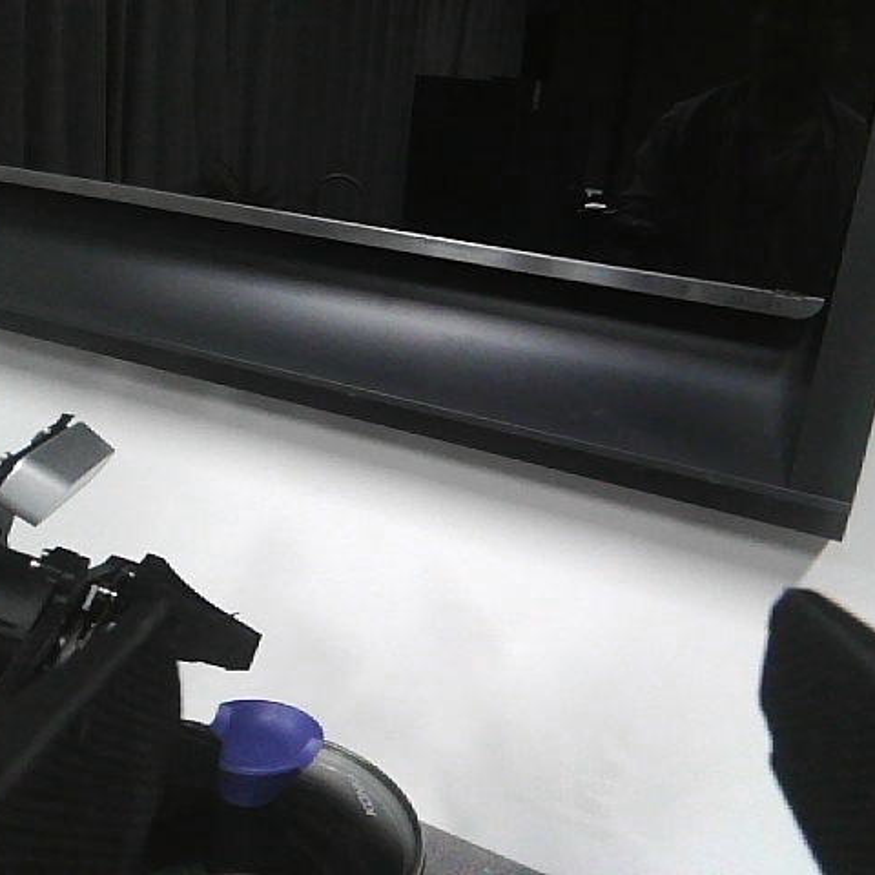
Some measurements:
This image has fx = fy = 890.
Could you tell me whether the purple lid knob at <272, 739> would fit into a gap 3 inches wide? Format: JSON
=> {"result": true}
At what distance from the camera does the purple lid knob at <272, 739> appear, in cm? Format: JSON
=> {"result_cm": 42.7}
